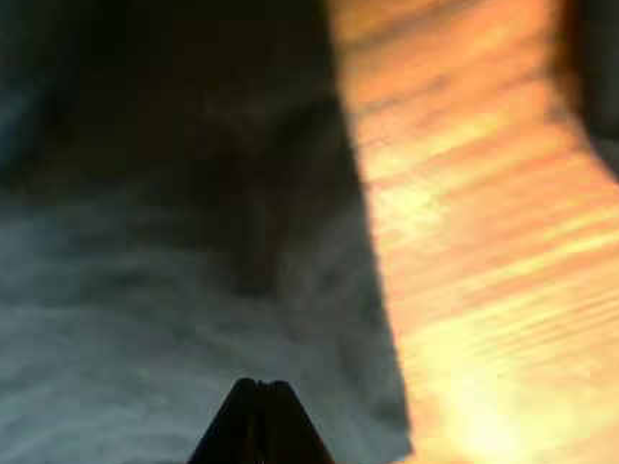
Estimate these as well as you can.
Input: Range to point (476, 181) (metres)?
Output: 0.099 meters
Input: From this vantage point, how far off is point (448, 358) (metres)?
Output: 0.136 meters
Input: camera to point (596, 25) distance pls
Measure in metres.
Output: 0.082 meters
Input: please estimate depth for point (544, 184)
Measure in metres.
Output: 0.102 meters
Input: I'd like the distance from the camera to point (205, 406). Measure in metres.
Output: 0.138 meters
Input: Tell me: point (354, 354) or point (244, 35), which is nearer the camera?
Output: point (244, 35)
